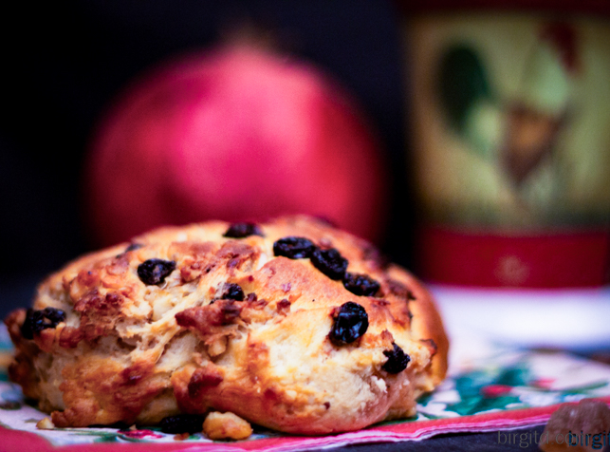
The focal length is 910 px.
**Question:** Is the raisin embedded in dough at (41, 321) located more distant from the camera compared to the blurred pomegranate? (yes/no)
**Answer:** No

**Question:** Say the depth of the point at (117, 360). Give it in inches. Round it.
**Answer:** 7

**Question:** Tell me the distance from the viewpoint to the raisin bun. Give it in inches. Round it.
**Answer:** 7

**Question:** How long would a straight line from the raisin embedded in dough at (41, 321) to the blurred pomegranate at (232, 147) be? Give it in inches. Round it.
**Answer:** 5

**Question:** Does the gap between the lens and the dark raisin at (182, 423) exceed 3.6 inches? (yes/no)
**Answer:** Yes

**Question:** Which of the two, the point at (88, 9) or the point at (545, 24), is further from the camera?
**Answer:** point at (88, 9)

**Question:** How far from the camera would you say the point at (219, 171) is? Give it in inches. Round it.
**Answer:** 12

